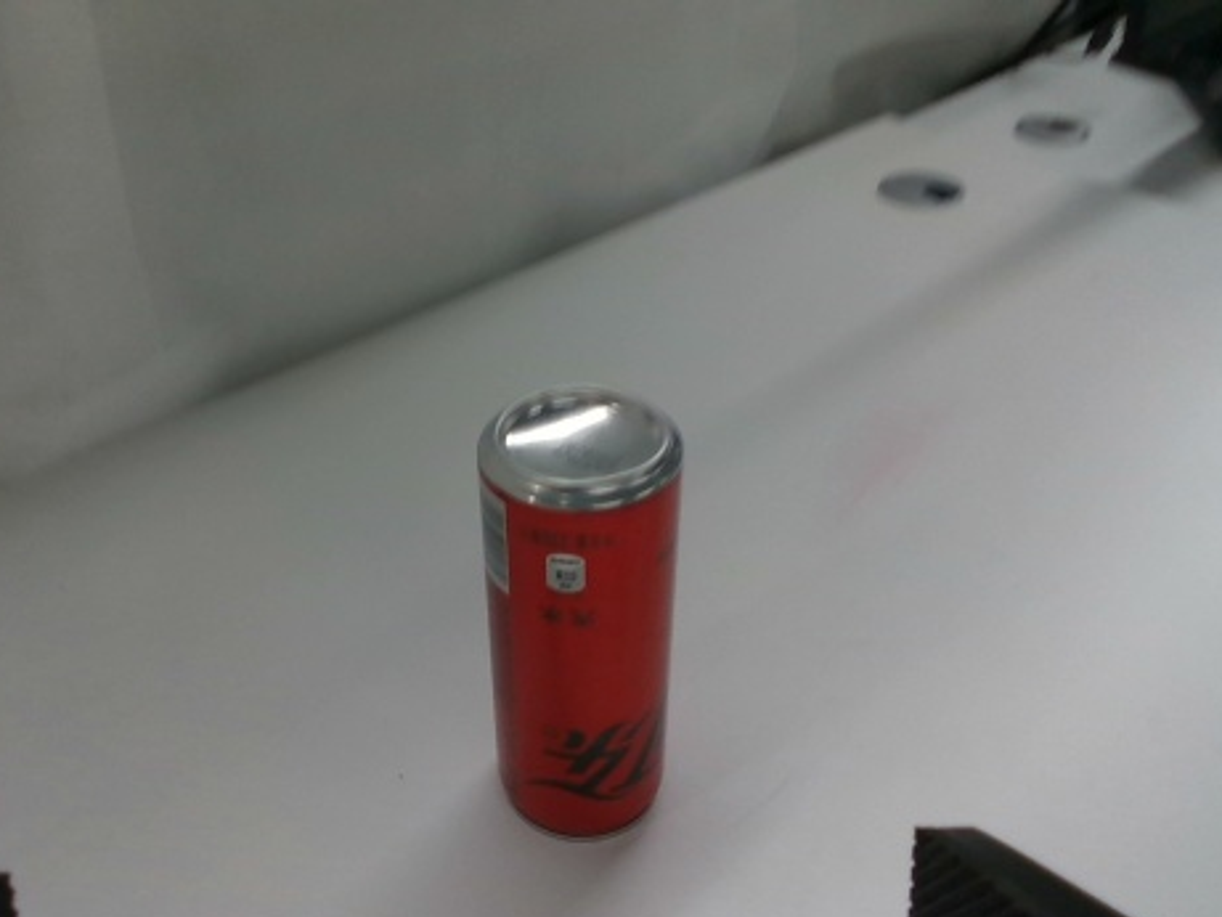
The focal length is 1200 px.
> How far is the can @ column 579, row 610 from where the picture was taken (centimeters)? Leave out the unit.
30.9
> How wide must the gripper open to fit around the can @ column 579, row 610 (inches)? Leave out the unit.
2.0
